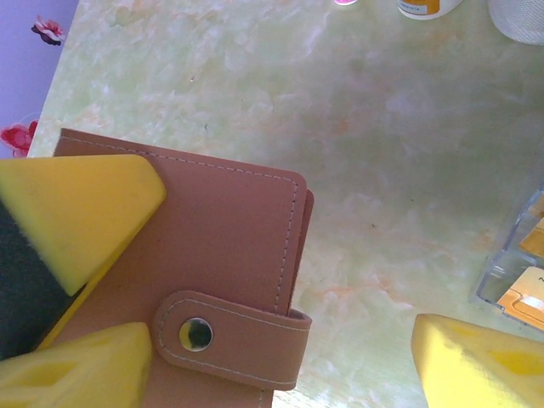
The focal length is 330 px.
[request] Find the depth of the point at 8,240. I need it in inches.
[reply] Around 2.7 in.
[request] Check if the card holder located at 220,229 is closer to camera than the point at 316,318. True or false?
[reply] True.
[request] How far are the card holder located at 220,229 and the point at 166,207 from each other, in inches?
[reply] Around 0.7 in.
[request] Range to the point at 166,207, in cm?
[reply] Around 9.9 cm.
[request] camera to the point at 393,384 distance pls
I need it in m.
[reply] Around 0.205 m.
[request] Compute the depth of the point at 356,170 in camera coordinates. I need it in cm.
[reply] Around 24.2 cm.
